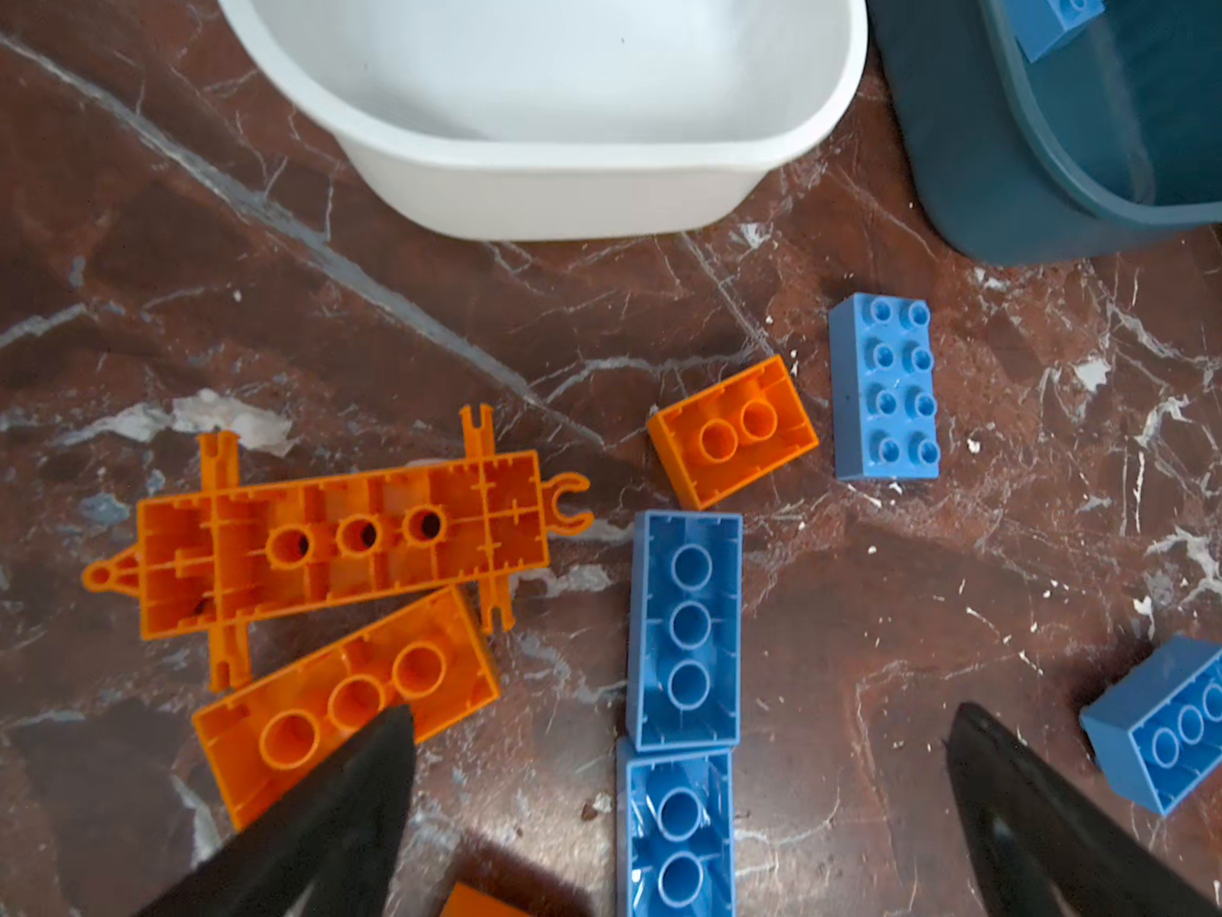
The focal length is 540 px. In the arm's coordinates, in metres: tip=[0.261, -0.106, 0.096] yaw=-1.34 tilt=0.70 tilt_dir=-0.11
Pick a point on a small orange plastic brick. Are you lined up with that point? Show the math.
Small orange plastic brick: at (739, 430)
Where the gripper would land if it went straight down: (600, 647)
Gap right in the picture ≈ 0.042 m
Gap up in the picture ≈ 0.066 m
Picture right, in the arm's axes = (cos(yaw), sin(yaw)) = (cos(-1.34), sin(-1.34)) = (0.229, -0.973)
Picture up, in the arm's axes = (-sin(yaw), cos(yaw)) = (0.973, 0.229)
Move = gap right × picture right + gap up × picture up = 0.042 × (0.229, -0.973) + 0.066 × (0.973, 0.229) = (0.074, -0.026) m
Goal = tip + move = (0.261, -0.106) + (0.074, -0.026) = (0.335, -0.132) m
Distance to move = √(0.074² + (-0.026)²) = 0.078 m
Lined up (within 0.02 m)? 0.078 ≥ 0.02, so no
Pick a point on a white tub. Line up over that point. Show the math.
White tub: at (545, 94)
Where the gripper would land if it went straight down: (600, 647)
Gap right in the picture ≈ -0.025 m
Gap up in the picture ≈ 0.182 m
Picture right, in the arm's axes = (cos(yaw), sin(yaw)) = (cos(-1.34), sin(-1.34)) = (0.229, -0.973)
Picture up, in the arm's axes = (-sin(yaw), cos(yaw)) = (0.973, 0.229)
Move = gap right × picture right + gap up × picture up = -0.025 × (0.229, -0.973) + 0.182 × (0.973, 0.229) = (0.171, 0.066) m
Goal = tip + move = (0.261, -0.106) + (0.171, 0.066) = (0.432, -0.040) m
Distance to move = √(0.171² + 0.066²) = 0.183 m
Lined up before the move (within 0.02 m)? 0.183 ≥ 0.02, so no
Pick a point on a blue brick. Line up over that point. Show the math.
Blue brick: at (1175, 717)
Where the gripper would land if it went straight down: (600, 647)
Gap right in the picture ≈ 0.220 m
Gap up in the picture ≈ -0.032 m
Picture right, in the arm's axes = (cos(yaw), sin(yaw)) = (cos(-1.34), sin(-1.34)) = (0.229, -0.973)
Picture up, in the arm's axes = (-sin(yaw), cos(yaw)) = (0.973, 0.229)
Move = gap right × picture right + gap up × picture up = 0.220 × (0.229, -0.973) + (-0.032) × (0.973, 0.229) = (0.019, -0.221) m
Goal = tip + move = (0.261, -0.106) + (0.019, -0.221) = (0.280, -0.327) m
Distance to move = √(0.019² + (-0.221)²) = 0.222 m
Lined up before the move (within 0.02 m)? 0.222 ≥ 0.02, so no
